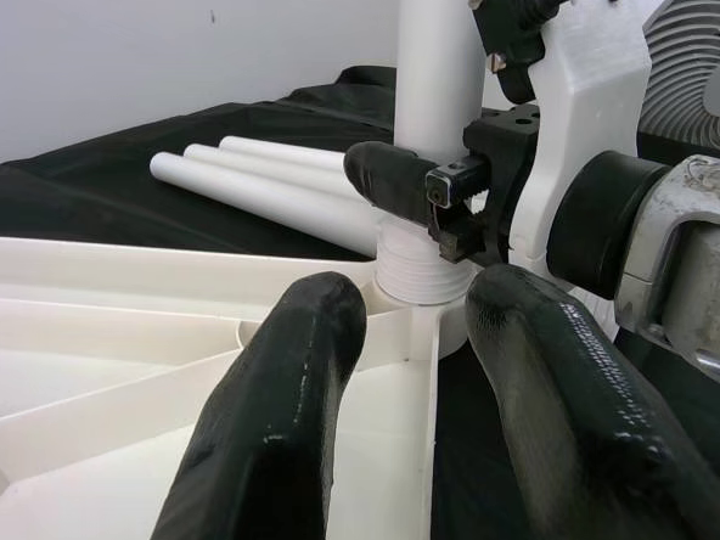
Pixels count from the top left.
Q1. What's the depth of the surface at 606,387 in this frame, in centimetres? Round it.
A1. About 6 centimetres.

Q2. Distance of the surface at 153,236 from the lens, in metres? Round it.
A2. About 0.36 metres.

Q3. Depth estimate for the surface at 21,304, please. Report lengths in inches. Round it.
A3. About 10 inches.

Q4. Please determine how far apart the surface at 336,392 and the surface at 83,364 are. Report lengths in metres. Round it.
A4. About 0.21 metres.

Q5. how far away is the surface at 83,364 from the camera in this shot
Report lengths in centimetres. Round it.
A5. About 24 centimetres.

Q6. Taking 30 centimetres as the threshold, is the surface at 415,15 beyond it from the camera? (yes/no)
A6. No.

